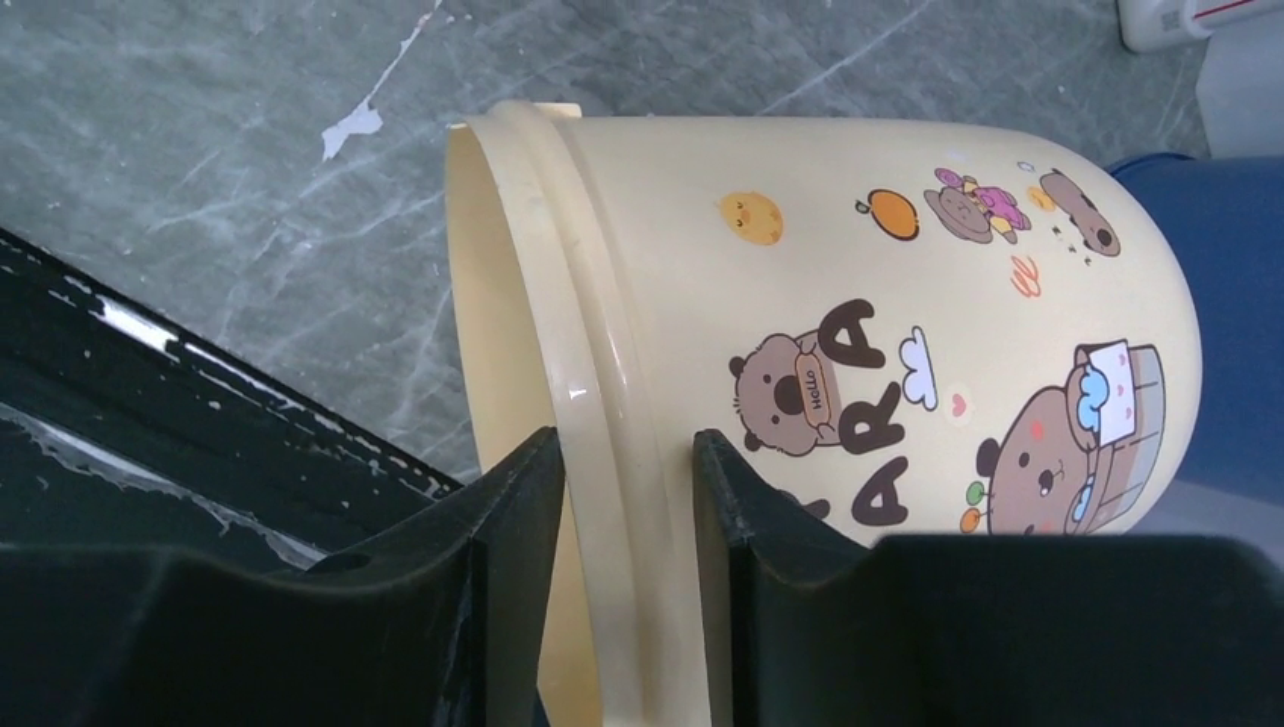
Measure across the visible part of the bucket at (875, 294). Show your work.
Real size ≈ 26.1 cm
Edges: (472, 415), (1196, 406)
Apparent size = √((1196 − 472)² + (415 − 406)²) = 724 px
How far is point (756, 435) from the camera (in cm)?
15.1
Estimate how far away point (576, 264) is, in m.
0.140
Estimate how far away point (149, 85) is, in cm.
28.6
